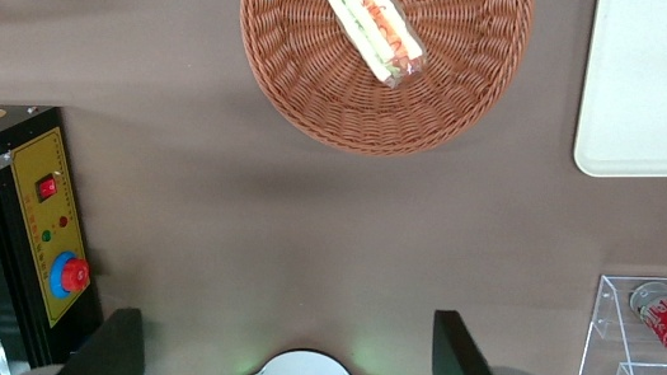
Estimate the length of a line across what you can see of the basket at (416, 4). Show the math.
Physical size ≈ 28.8 cm
Edge pixels: (242, 4), (532, 4)
Size in the image = 532 − 242 = 290 px
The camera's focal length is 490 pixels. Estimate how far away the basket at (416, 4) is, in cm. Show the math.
Distance from the camera = focal length × physical size / size in the image = 490 × 28.8 / 290 = 48.7 cm
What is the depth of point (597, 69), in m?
0.550
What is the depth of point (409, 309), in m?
0.685
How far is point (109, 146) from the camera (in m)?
0.626
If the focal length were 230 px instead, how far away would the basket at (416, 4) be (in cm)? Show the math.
Distance from the camera = focal length × physical size / size in the image = 230 × 28.8 / 290 = 22.8 cm
